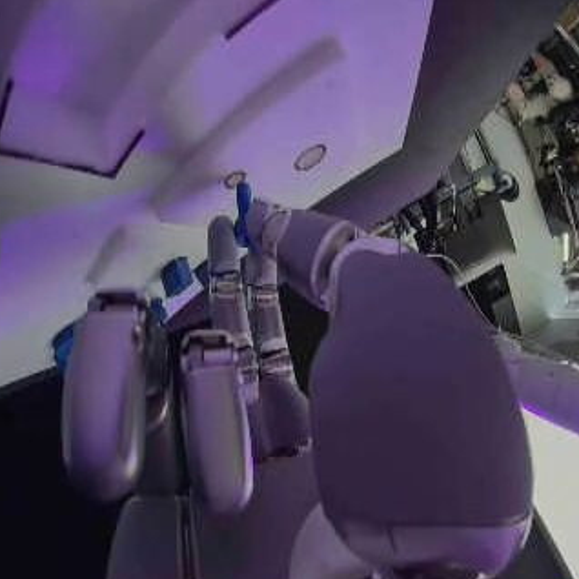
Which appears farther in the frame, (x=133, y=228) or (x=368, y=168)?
(x=368, y=168)

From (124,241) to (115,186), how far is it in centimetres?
4.2

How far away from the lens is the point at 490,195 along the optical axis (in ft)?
3.709

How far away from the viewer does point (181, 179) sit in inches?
4.33

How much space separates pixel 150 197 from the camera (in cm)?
10.9

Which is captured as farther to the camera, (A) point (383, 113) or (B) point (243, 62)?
(A) point (383, 113)

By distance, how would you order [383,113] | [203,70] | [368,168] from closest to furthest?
[203,70] < [383,113] < [368,168]

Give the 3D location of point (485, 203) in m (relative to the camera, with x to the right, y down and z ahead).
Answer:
(1.161, -0.444, 1.149)

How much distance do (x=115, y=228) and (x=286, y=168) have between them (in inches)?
4.05

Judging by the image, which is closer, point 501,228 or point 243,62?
point 243,62

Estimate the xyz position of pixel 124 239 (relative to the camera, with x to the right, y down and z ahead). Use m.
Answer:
(-0.094, -0.024, 0.122)

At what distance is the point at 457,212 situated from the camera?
1.199 m

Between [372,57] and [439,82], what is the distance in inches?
3.44

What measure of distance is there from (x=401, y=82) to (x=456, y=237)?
1462mm

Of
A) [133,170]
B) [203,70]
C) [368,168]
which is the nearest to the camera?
[203,70]

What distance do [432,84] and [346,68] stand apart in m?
0.093

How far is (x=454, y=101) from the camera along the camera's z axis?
17.0 cm

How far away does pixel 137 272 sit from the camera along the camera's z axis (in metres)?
0.161

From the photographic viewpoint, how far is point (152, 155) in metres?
0.088

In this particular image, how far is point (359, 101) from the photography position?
0.411ft

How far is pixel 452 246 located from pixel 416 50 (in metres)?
1.471

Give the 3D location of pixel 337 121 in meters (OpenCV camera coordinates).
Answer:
(0.027, -0.082, 0.134)

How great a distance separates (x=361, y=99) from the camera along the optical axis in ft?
0.409
